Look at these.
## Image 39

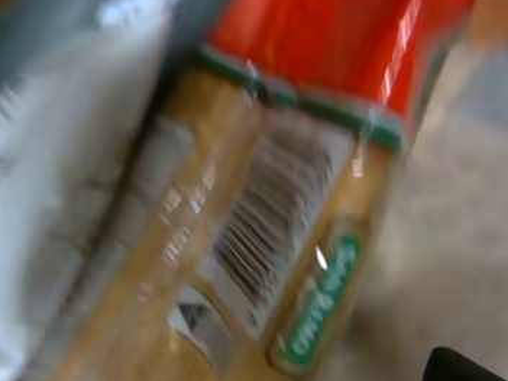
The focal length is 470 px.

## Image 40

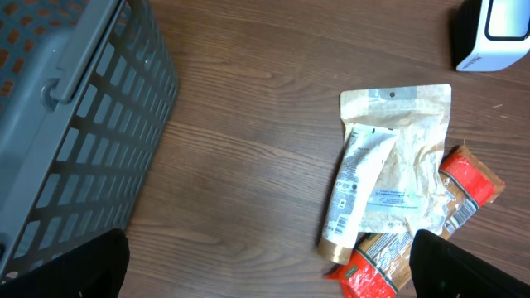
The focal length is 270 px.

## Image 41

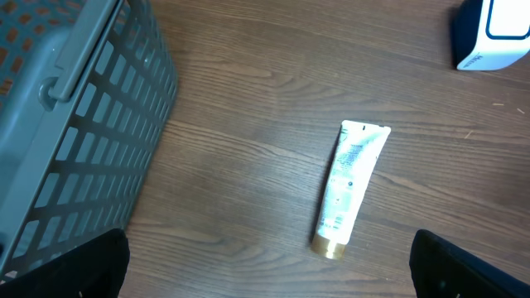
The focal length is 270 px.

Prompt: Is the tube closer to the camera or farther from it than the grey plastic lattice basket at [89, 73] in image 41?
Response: farther

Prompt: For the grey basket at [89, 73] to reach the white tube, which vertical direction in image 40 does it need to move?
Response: down

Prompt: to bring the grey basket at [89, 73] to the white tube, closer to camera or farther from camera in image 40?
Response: farther

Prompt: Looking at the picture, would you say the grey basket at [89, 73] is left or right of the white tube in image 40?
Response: left

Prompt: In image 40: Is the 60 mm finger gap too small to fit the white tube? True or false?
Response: false

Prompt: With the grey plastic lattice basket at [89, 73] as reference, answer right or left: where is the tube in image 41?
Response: right

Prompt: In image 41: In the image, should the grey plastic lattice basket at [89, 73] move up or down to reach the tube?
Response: down

